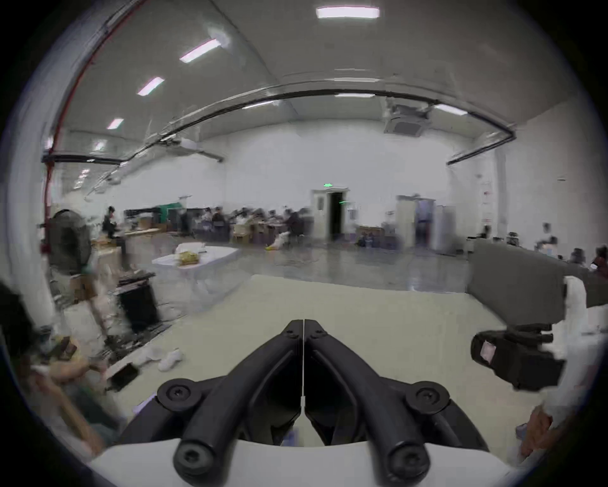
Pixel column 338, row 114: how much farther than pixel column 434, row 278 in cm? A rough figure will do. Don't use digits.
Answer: three hundred fourteen centimetres
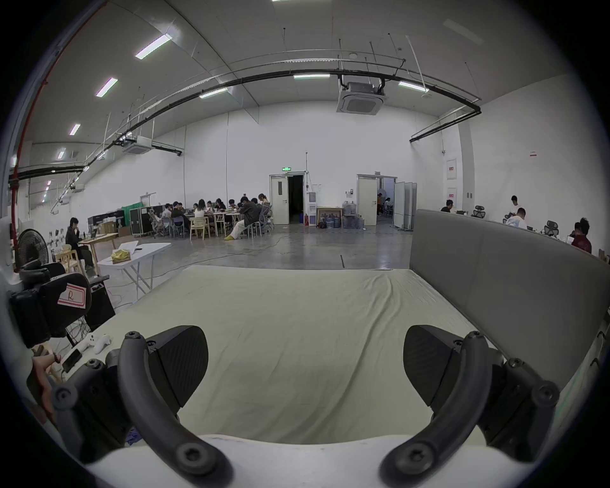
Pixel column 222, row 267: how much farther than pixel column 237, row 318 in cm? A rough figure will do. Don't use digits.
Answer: sixty-six centimetres
